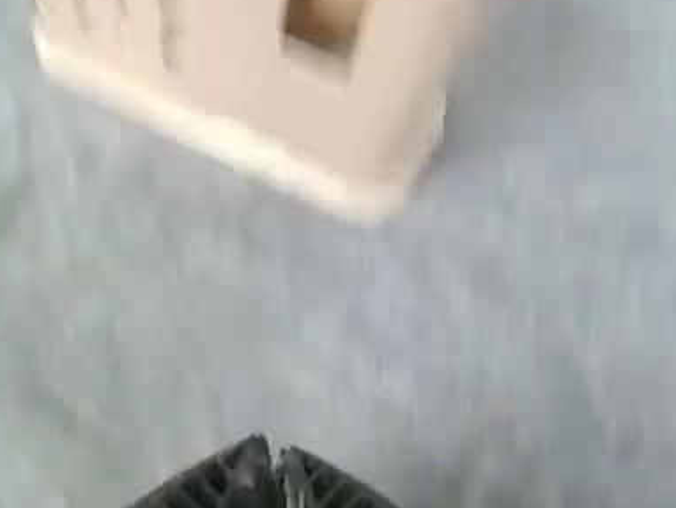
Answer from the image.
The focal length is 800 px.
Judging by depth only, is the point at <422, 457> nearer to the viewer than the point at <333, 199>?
Yes.
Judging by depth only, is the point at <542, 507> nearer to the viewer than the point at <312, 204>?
Yes.
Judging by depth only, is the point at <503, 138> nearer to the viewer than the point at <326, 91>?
No.
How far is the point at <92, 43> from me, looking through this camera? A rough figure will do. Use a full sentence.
The distance between the lens and the point at <92, 43> is 0.27 m.
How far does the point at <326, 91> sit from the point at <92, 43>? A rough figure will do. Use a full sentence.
The direct distance between the point at <92, 43> and the point at <326, 91> works out to 0.08 m.
